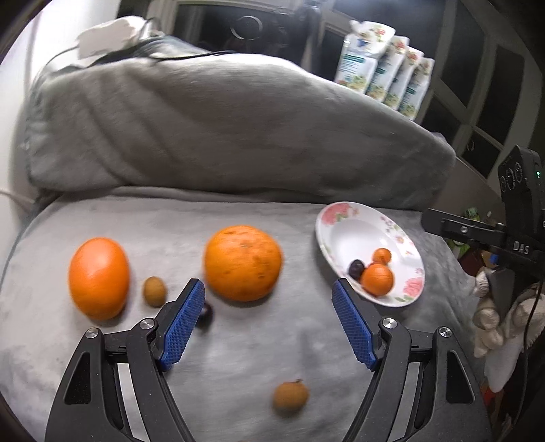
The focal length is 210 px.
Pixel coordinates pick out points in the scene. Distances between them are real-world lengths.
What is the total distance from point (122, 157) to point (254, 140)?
180 mm

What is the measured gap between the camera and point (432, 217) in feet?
0.415

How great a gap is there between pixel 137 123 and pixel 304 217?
26.3 centimetres

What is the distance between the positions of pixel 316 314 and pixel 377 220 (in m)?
0.198

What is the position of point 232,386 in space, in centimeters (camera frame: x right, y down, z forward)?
(-2.9, 13.0, 13.1)

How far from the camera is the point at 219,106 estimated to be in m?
0.200

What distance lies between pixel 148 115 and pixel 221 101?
0.088 m

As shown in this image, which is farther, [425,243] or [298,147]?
[425,243]

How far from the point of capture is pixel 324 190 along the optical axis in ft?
1.069

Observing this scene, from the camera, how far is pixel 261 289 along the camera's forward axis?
0.172 m

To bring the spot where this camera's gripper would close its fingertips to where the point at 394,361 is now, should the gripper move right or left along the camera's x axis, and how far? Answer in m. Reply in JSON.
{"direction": "right", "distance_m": 0.043}

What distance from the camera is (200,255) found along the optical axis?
0.219 metres

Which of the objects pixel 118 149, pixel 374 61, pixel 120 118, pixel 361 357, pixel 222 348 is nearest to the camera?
pixel 361 357

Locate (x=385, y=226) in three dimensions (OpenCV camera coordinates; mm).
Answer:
(191, 1, 305)

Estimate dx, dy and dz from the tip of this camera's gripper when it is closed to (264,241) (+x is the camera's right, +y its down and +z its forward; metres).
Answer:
(-0.004, -0.021, 0.054)

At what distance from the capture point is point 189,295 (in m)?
0.097

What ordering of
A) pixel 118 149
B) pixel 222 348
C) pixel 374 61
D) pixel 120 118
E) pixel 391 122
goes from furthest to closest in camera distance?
pixel 374 61 → pixel 391 122 → pixel 118 149 → pixel 120 118 → pixel 222 348

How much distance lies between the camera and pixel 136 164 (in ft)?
0.756

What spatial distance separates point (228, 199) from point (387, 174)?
28.8cm

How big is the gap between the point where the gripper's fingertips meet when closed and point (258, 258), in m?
0.043

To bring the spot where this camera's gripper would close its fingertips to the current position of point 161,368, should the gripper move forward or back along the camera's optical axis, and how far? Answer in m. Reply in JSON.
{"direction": "back", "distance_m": 0.074}

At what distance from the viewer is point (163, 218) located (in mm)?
243

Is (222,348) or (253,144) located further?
(253,144)

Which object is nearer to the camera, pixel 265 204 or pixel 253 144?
pixel 253 144

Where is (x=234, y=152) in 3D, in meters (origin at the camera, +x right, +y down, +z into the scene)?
(-0.042, -0.091, 0.245)

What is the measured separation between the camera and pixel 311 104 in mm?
219

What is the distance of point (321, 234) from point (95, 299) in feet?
0.781
